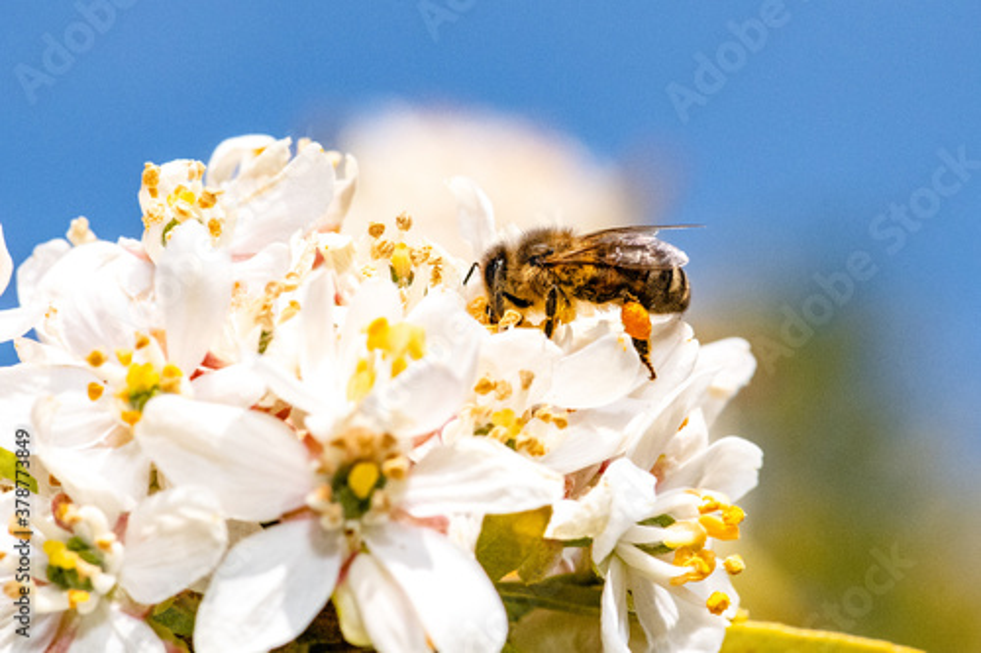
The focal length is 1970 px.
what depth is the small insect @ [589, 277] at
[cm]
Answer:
13.7 centimetres
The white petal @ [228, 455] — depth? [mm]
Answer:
105 millimetres
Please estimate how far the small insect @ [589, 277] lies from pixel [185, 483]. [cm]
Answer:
4.1 centimetres
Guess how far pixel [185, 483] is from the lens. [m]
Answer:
0.105 metres
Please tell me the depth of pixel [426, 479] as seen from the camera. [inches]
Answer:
4.3 inches
